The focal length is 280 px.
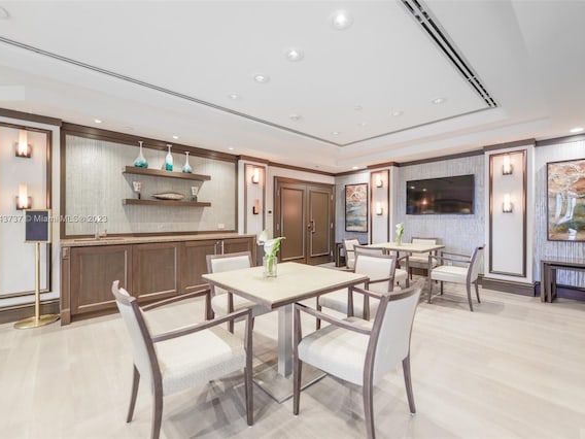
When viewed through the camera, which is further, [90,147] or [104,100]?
[90,147]

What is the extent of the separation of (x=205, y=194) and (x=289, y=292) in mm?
3888

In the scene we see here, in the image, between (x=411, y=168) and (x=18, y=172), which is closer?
(x=18, y=172)

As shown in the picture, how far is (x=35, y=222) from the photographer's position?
3.50m

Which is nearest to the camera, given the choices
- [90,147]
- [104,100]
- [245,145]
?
[104,100]

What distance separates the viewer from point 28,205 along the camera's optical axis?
362cm

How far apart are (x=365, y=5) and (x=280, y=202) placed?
508 centimetres

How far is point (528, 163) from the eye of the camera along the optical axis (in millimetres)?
4452

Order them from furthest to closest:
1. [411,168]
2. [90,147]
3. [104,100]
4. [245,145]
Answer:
[411,168] → [245,145] → [90,147] → [104,100]

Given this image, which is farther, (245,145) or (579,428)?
(245,145)

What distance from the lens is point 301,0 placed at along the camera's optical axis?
6.30ft

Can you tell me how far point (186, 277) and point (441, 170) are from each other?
545cm

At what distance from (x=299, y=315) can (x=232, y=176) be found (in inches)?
172

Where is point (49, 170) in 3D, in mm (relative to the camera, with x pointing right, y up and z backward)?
(-3178, 644, -3783)

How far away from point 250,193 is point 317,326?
376 centimetres

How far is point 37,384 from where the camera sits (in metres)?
2.30

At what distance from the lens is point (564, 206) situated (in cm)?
432

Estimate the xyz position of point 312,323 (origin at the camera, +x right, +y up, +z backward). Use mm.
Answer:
(259, -1287, -3417)

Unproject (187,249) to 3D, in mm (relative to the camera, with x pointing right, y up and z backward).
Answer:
(-1657, -486, -4490)

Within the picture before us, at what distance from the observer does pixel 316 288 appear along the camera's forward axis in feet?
6.85

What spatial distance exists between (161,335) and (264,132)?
3.84 m

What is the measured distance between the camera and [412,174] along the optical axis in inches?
248

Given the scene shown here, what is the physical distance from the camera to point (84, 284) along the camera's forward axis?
3.63 m
